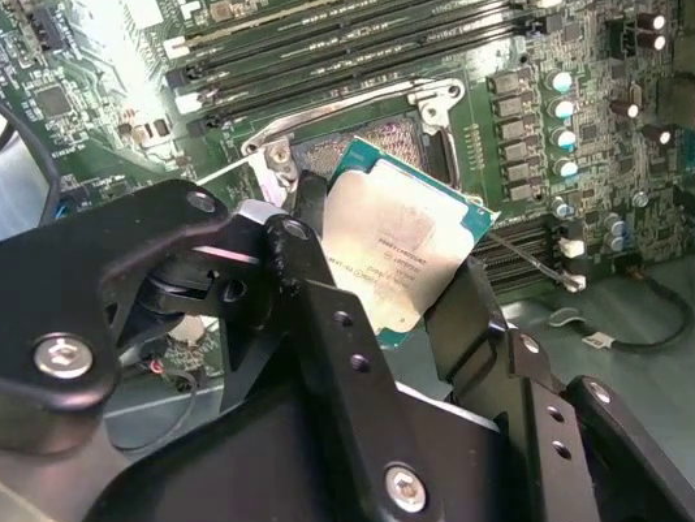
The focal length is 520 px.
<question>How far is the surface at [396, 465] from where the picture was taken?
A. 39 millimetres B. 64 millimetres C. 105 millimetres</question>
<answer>B.</answer>
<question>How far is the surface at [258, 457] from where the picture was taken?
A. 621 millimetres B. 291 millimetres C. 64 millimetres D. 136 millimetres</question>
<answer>C.</answer>
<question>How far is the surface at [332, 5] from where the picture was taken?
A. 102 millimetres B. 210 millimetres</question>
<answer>B.</answer>
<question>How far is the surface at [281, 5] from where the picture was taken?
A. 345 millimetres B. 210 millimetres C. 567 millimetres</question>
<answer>B.</answer>
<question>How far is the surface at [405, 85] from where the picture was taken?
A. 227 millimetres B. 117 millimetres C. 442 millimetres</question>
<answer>A.</answer>
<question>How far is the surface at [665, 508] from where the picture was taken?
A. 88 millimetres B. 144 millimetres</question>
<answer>A.</answer>
